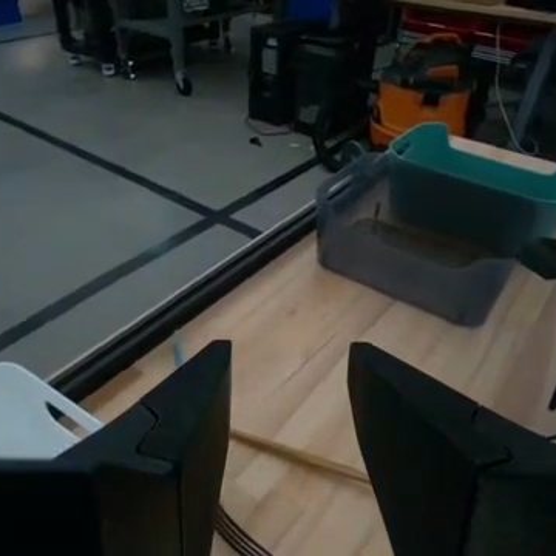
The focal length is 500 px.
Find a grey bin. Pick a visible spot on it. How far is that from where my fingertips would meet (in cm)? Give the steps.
Where the fingertips would meet: at (298, 370), depth ≈ 11.0 cm
Grey bin: at (431, 271), depth ≈ 44.7 cm
Ahead = object depth − fingertip depth = 44.7 − 11.0 = 33.7 cm
Right of the fingertips ≈ 15.1 cm
Down from the fingertips ≈ -2.9 cm
Total distance = √(ahead² + right² + down²) = √(33.7² + 15.1² + (-2.9)²) = 37.0 cm
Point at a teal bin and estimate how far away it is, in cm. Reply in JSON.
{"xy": [484, 201], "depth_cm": 51.3}
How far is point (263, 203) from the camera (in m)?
2.30
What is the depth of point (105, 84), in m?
3.57
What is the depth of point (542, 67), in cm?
238.1
